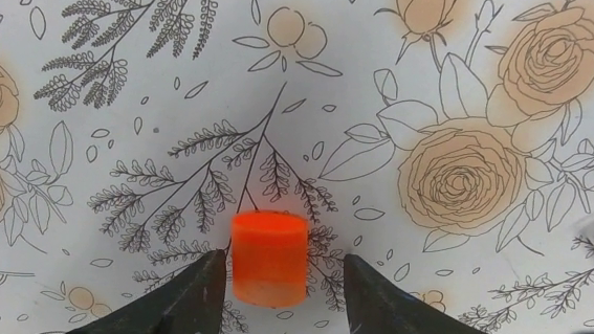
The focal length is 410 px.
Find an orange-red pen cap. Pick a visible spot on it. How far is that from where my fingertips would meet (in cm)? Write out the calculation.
Where the fingertips would meet: pixel (283, 261), depth ≈ 14.9 cm
Orange-red pen cap: pixel (269, 259), depth ≈ 13.7 cm
Forward = object depth − fingertip depth = 13.7 − 14.9 = -1.2 cm
Right of the fingertips ≈ -0.4 cm
Down from the fingertips ≈ -0.2 cm
Distance = √(forward² + right² + down²) = √((-1.2)² + (-0.4)² + (-0.2)²) = 1.3 cm
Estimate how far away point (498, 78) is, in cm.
11.6
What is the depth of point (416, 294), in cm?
15.5
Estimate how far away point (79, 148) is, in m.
0.141
